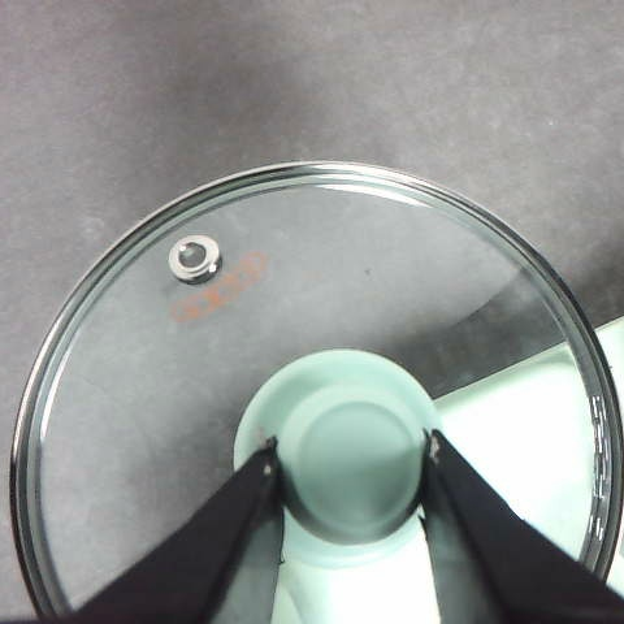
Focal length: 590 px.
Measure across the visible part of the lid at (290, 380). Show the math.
Actual size ≈ 14.9 cm
Edges: (22, 400), (602, 357)
Size in the image = √((602 - 22)² + (400 - 357)²) = 582 px
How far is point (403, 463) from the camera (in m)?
0.111
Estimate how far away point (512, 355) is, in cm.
35.0
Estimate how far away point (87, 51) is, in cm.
37.2
